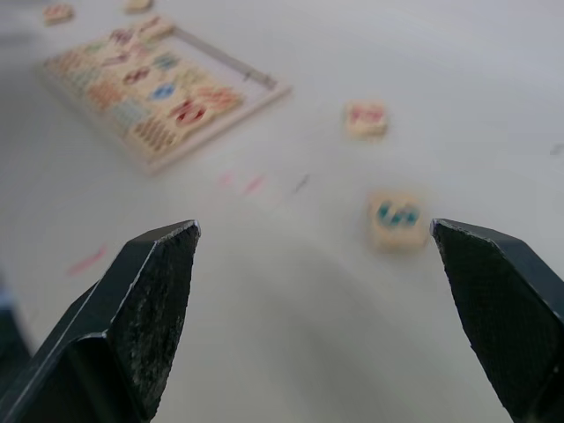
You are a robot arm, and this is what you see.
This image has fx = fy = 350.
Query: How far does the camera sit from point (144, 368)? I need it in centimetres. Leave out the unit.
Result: 6.4
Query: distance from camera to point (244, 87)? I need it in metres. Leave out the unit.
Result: 0.281
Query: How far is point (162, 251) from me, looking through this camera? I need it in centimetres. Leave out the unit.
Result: 7.4
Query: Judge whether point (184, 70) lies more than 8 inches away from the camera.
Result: yes
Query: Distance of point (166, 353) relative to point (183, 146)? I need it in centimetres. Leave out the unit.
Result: 17.9
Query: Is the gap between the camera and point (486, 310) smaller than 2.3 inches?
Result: no
